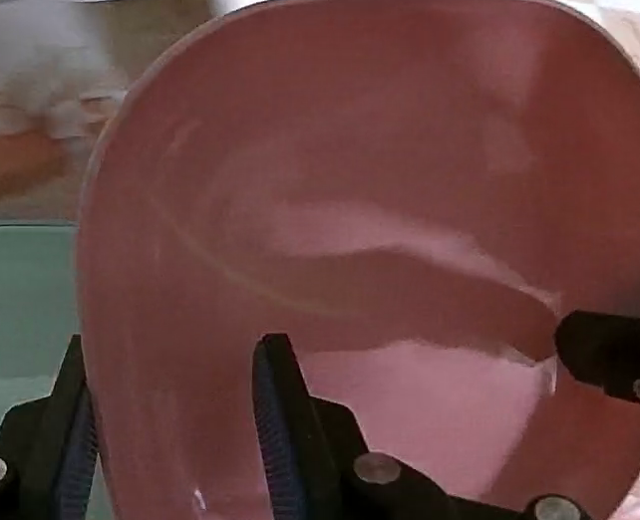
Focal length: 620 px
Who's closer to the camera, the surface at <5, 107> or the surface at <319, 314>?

The surface at <319, 314>.

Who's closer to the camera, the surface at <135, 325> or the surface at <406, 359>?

The surface at <135, 325>.

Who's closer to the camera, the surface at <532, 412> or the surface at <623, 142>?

The surface at <623, 142>.

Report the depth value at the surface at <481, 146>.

13.2 cm.

